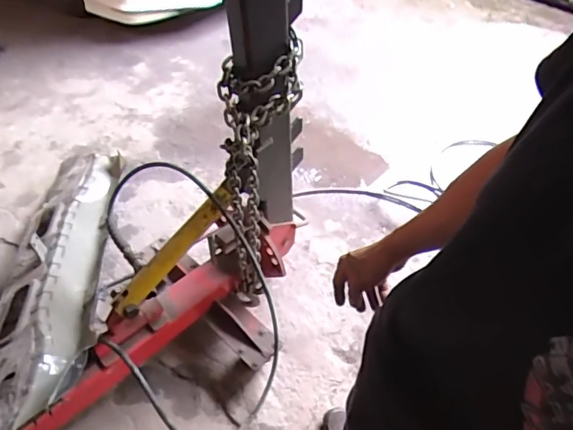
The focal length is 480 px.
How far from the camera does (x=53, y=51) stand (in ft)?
7.969

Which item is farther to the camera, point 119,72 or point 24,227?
point 119,72

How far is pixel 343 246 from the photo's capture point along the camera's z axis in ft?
5.738

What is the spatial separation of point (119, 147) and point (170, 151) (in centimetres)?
20.6

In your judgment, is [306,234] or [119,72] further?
[119,72]

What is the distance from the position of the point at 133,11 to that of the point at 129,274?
1.619 meters

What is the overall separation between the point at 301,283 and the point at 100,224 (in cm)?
70.0

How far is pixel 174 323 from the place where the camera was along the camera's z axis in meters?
1.318

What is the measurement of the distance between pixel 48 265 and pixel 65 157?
72.5 cm

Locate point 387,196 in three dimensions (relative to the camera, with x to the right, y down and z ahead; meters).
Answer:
(0.399, -0.073, 1.920)

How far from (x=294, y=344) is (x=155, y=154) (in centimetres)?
102.6

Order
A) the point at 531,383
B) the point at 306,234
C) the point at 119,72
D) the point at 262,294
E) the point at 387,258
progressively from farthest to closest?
the point at 119,72, the point at 306,234, the point at 262,294, the point at 387,258, the point at 531,383

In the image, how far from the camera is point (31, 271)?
4.633 feet

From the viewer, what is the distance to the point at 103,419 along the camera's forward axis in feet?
4.215

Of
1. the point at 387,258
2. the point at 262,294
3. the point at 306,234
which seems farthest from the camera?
the point at 306,234

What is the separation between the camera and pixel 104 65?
242.1cm

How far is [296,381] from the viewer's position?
4.602 feet

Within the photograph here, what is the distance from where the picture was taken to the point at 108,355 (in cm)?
118.4

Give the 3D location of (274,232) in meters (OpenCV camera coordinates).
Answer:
(-0.037, 0.052, 1.448)

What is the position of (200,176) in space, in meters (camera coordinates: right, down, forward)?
(-0.347, -0.155, 1.949)

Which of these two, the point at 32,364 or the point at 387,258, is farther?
the point at 32,364

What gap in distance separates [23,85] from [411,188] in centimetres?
191.5

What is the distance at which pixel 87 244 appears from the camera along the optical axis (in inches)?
59.85
